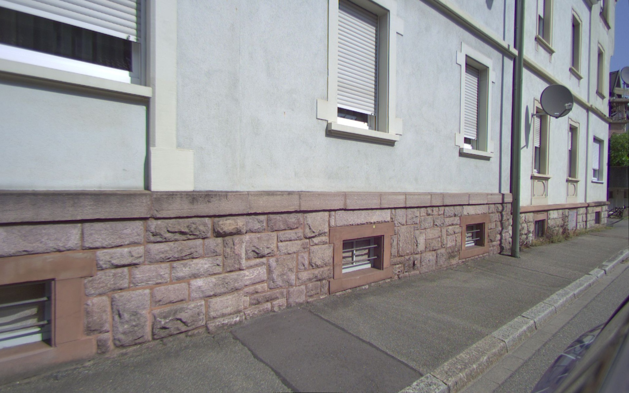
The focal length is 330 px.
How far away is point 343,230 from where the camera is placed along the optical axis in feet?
13.6

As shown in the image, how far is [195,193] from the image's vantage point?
288cm

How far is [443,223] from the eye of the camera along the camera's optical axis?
5696 millimetres

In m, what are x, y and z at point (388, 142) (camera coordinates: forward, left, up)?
(4.77, -1.15, 0.70)

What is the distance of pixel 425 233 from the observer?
17.4ft

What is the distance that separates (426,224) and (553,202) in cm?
692

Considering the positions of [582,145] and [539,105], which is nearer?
[539,105]

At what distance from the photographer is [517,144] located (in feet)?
23.6

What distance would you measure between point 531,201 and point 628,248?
3263 millimetres

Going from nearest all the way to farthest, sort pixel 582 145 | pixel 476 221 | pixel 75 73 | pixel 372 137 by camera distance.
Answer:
1. pixel 75 73
2. pixel 372 137
3. pixel 476 221
4. pixel 582 145

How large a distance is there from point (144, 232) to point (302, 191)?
1721mm

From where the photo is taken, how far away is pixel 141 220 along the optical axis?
8.66 ft

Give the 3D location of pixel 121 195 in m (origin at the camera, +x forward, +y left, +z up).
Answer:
(2.53, 1.47, -0.02)

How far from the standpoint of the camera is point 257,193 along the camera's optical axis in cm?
334

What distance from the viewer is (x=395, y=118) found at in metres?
4.83

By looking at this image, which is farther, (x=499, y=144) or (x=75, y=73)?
(x=499, y=144)

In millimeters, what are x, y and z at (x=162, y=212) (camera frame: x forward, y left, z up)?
(2716, 1239, -155)

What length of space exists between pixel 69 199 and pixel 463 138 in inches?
277

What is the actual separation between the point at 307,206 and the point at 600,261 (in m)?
7.22

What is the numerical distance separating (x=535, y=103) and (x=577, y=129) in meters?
4.68

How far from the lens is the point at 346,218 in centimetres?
417

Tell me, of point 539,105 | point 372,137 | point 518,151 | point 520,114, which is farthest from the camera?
point 539,105

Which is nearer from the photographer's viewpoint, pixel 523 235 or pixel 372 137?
pixel 372 137
